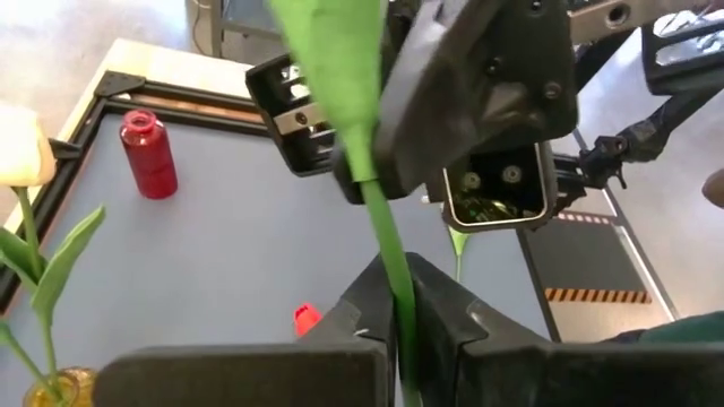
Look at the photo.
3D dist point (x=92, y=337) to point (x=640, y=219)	98.4 inches
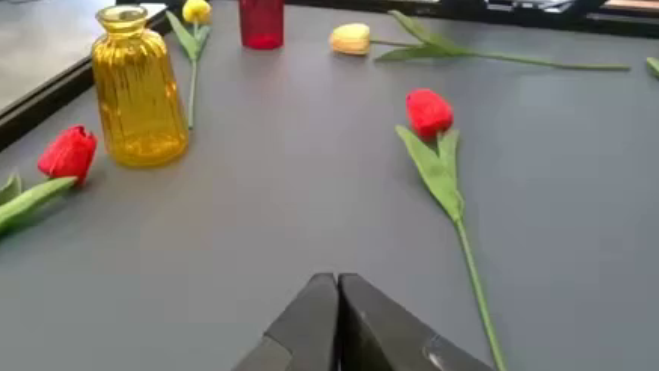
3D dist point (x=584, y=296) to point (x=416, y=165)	5.5 inches
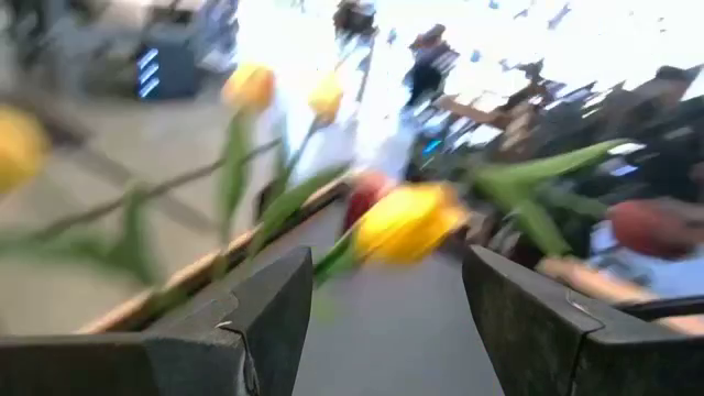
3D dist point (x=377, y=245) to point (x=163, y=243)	71.2 inches
